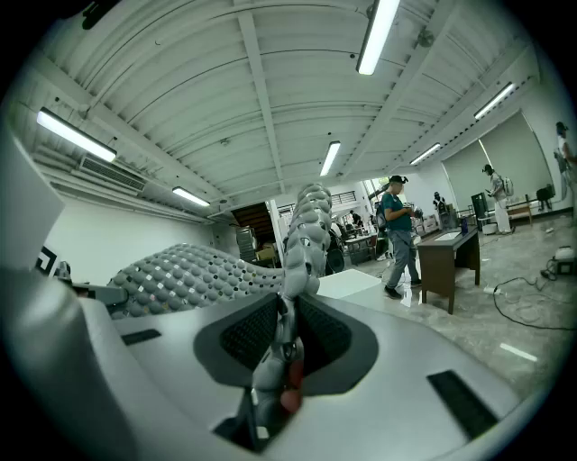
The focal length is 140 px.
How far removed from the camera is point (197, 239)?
4.19m

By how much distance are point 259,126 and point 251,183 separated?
6.030 ft

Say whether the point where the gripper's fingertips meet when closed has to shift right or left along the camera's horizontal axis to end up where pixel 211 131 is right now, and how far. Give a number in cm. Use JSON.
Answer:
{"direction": "left", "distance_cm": 108.5}

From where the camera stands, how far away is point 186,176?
84.10 inches

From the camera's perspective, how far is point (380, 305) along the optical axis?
110.3 cm

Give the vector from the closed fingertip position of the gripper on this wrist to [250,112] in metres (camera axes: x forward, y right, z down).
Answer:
(1.318, -0.499, -1.546)

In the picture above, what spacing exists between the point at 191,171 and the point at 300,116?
2170 millimetres

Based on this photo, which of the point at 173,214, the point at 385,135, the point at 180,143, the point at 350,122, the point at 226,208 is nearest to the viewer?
the point at 180,143

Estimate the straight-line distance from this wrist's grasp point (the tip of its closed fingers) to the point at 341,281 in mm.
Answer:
1613

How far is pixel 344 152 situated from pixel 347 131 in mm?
772

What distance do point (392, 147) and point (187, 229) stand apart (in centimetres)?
645.0

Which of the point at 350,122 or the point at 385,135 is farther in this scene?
the point at 385,135

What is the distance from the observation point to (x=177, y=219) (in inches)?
130.39

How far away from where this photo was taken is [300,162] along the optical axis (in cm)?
298.4

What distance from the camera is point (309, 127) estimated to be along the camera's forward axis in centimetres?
193.3

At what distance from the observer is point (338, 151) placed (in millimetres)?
2774

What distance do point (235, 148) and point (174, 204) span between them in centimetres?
274.3

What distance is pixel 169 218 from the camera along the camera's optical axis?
10.090 feet

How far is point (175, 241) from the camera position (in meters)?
3.17

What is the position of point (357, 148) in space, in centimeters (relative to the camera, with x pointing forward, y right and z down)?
(266.0, 155.5, -182.0)

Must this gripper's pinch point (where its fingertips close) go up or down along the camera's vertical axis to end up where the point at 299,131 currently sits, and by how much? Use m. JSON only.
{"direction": "up", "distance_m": 1.659}

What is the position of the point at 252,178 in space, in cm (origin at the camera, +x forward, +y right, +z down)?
(320.6, -89.8, -121.7)

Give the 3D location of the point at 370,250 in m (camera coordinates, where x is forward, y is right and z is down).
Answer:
(4.015, 2.659, 0.750)

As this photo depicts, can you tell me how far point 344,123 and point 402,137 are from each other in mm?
1850

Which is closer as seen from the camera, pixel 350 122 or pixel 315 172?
pixel 350 122

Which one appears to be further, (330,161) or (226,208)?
(226,208)

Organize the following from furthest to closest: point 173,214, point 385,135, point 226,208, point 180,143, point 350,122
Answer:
point 226,208, point 173,214, point 385,135, point 350,122, point 180,143
